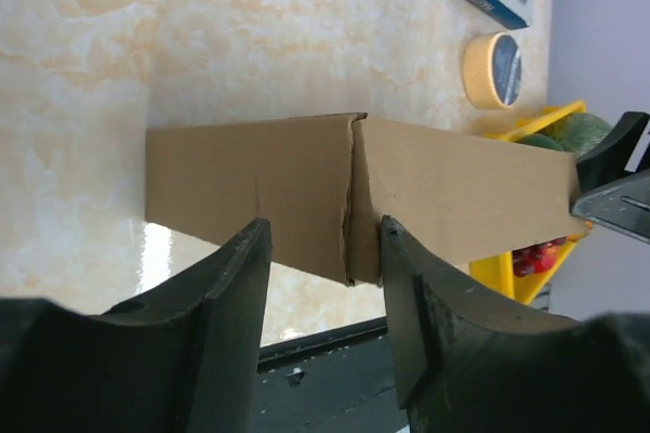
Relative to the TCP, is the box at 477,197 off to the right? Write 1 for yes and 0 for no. 1
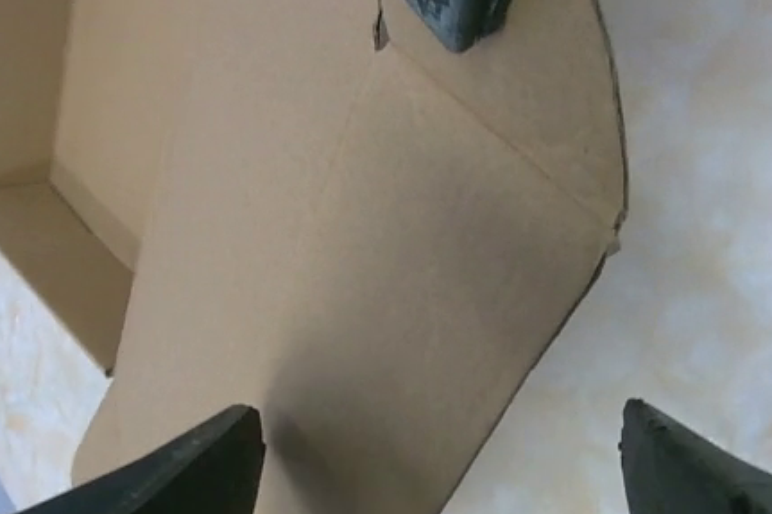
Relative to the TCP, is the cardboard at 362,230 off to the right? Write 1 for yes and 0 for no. 0
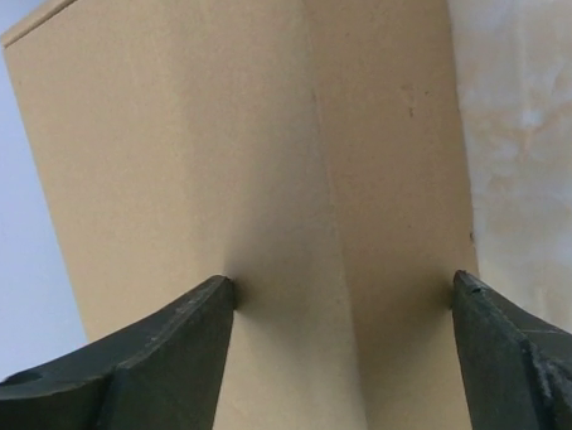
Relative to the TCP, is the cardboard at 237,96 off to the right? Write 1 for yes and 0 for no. 0
